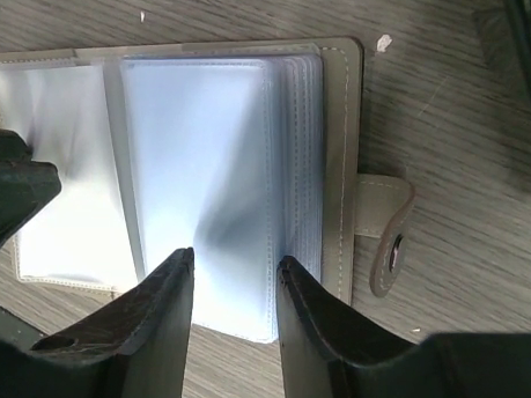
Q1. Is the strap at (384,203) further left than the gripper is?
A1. no

